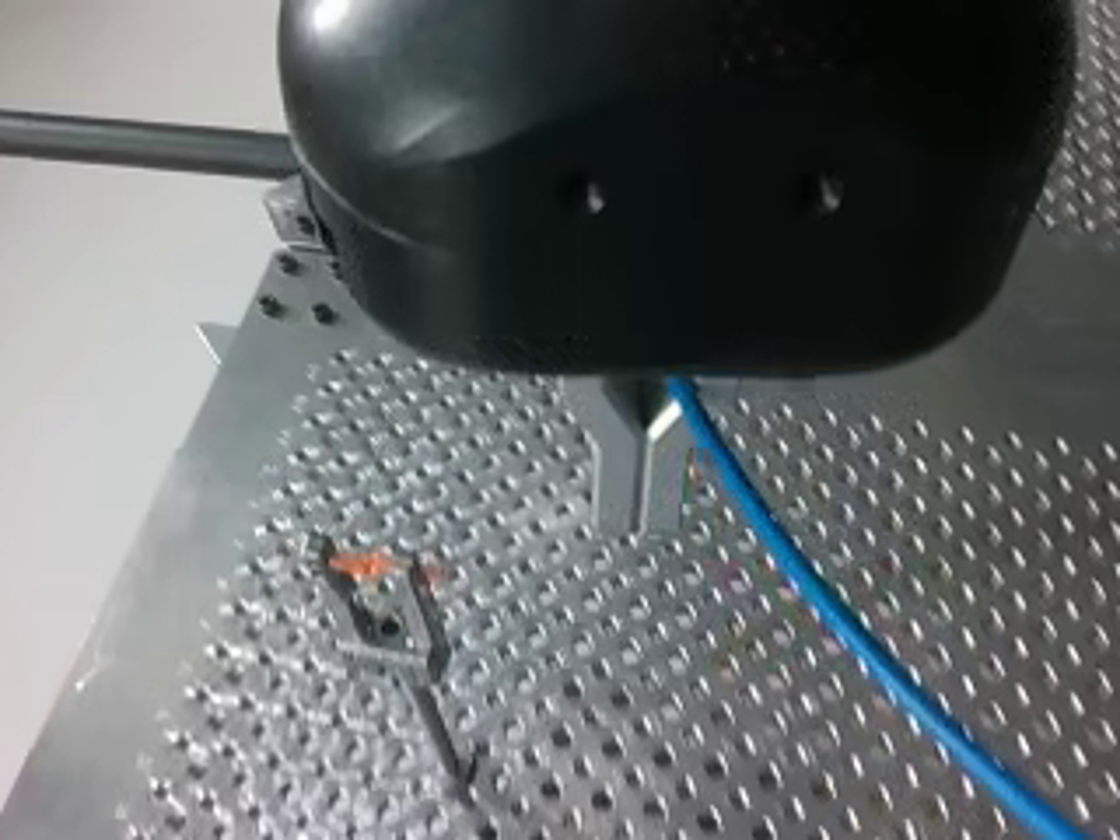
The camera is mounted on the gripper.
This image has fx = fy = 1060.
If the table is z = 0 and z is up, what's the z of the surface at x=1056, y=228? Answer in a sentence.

It's 0.0 in up.

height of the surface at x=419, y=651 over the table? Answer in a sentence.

Its height is 4.9 in.

